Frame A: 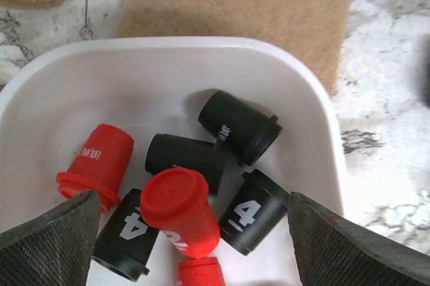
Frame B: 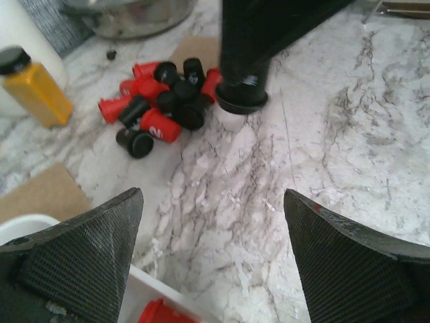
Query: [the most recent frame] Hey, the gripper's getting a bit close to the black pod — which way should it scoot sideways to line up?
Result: Left.
